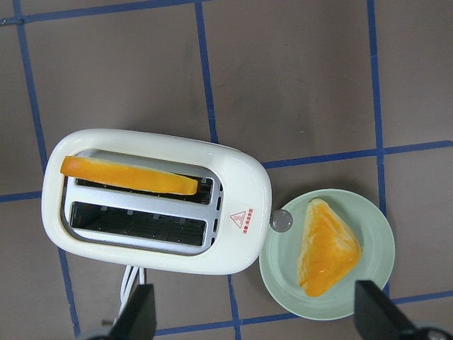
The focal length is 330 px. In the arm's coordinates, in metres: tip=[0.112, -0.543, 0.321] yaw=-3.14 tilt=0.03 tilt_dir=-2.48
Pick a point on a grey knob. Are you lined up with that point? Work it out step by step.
Grey knob: at (281, 222)
Spot straight below the gripper: (237, 218)
Gap right in the image ≈ 0.047 m
Gap up in the image ≈ -0.010 m
Image right, in the arm's axes = (cos(yaw), sin(yaw)) = (cos(-3.14), sin(-3.14)) = (-1.000, -0.002)
Image up, in the arm's axes = (-sin(yaw), cos(yaw)) = (0.002, -1.000)
Move = gap right × image right + gap up × image up = 0.047 × (-1.000, -0.002) + (-0.010) × (0.002, -1.000) = (-0.047, 0.010) m
Goal = tip + move = (0.112, -0.543) + (-0.047, 0.010) = (0.065, -0.533) m
Length of the move = √((-0.047)² + 0.010²) = 0.048 m
Lined up (within 0.02 m)? 0.048 ≥ 0.02, so no
